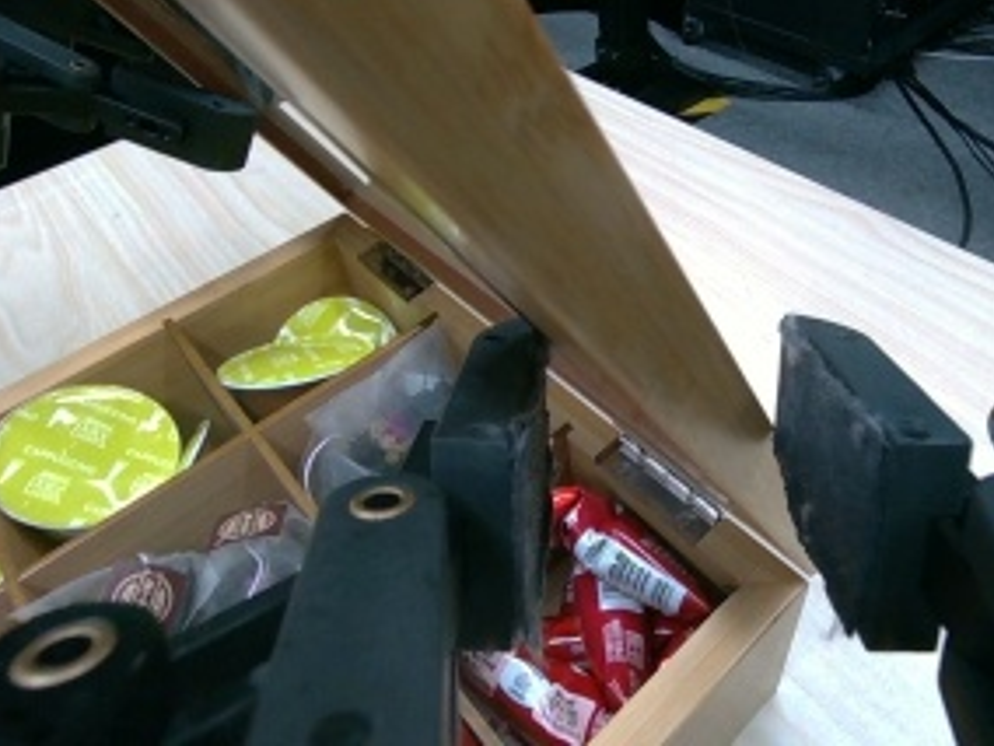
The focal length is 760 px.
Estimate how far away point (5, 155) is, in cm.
22.1
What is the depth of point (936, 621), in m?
0.07
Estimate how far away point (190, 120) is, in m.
0.23
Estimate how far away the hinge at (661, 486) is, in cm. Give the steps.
Physical size ≈ 3.5 cm
Edge pixels: (617, 452), (713, 527)
Apparent size = √((713 − 617)² + (527 − 452)²) = 122 px
Depth = focal length × physical size ÷ apparent size = 760 × 3.5 ÷ 122 = 21.8 cm
